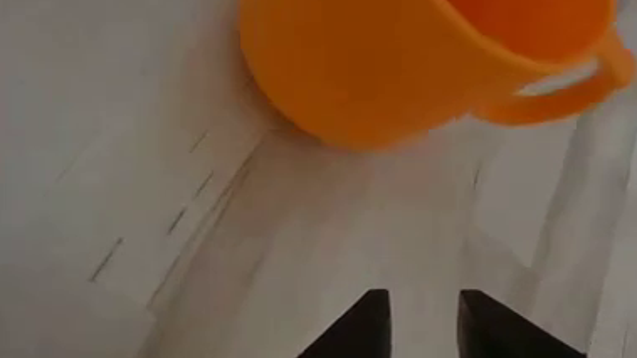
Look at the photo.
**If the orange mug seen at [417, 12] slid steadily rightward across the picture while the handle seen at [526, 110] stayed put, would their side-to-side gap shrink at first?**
Yes

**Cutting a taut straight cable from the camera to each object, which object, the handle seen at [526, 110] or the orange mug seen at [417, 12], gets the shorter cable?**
The orange mug

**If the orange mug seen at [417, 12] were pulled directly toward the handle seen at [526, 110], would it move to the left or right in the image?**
Right

